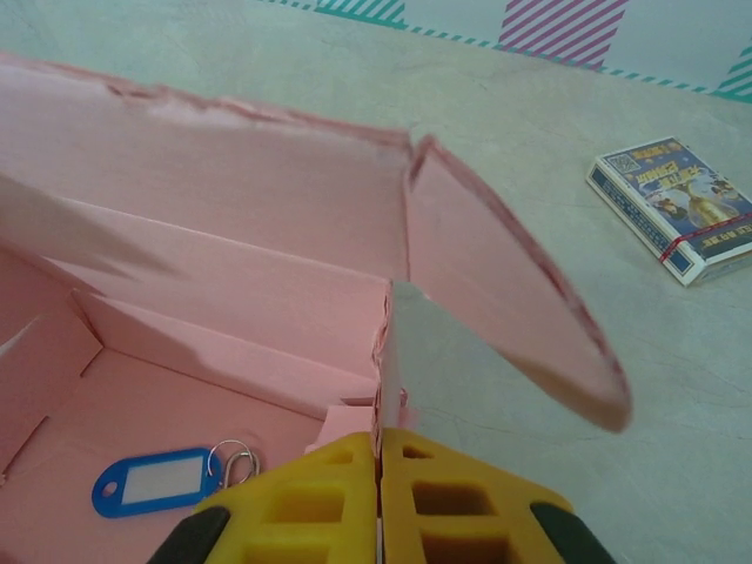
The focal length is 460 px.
Operator: If the camera pans right, does the paper box seen at (x=683, y=208) leave the frame later or earlier than whatever is at the centre right now?
Robot: later
Operator: Which vertical edge of the frame is not the closest one to the paper box seen at (x=683, y=208), right or left?
Robot: left
